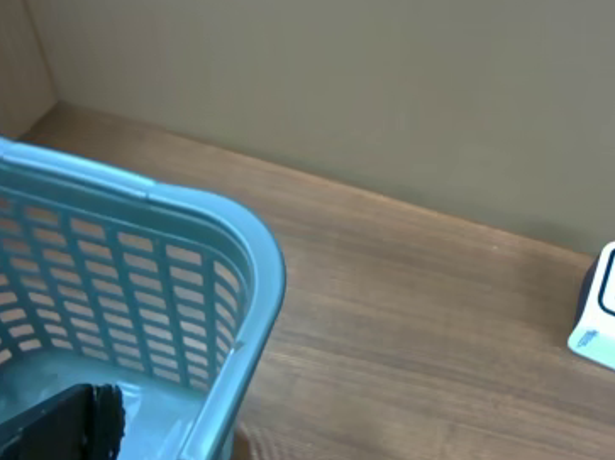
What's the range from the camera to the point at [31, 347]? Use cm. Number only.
55.3
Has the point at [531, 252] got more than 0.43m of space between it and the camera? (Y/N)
Y.
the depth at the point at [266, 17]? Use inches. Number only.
24.7
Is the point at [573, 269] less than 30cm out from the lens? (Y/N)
N.
